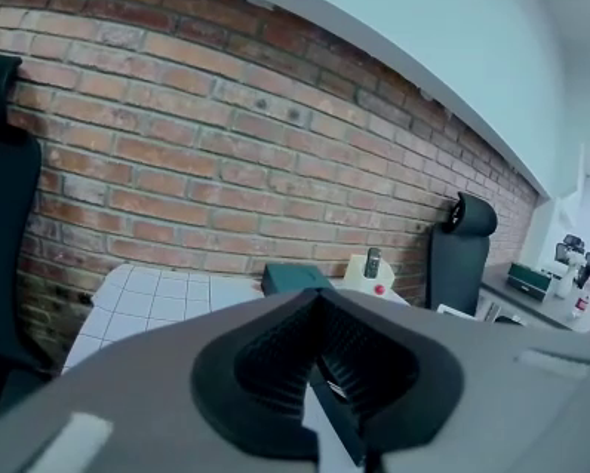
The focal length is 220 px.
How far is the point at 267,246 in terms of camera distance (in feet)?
2.006

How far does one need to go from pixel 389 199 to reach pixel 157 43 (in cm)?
77.3

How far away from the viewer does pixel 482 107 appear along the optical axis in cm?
53.6

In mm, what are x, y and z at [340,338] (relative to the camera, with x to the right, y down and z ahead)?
(19, 46, 99)

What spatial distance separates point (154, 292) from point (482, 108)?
1.105 m

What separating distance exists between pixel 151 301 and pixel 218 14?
634mm

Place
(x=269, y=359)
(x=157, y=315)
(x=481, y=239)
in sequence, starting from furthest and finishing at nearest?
(x=481, y=239) → (x=157, y=315) → (x=269, y=359)

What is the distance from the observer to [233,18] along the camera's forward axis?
345 mm

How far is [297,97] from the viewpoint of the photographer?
1.548 feet

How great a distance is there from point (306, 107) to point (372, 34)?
240 millimetres

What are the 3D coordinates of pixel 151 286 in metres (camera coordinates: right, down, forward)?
(-0.312, 0.122, 0.468)

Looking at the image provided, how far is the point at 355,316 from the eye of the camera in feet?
0.289

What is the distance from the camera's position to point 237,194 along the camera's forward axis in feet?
1.734

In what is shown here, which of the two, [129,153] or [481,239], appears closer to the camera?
[129,153]

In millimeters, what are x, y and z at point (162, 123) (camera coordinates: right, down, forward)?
(-294, -226, 408)

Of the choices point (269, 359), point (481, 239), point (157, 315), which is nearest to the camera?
point (269, 359)

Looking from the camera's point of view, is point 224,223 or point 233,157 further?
point 224,223

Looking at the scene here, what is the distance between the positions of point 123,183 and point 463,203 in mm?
1050

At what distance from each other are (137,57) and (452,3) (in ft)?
2.957

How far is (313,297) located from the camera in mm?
108

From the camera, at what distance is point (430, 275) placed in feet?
2.453

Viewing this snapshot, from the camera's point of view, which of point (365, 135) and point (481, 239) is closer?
point (365, 135)

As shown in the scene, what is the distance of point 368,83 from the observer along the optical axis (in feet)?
1.674
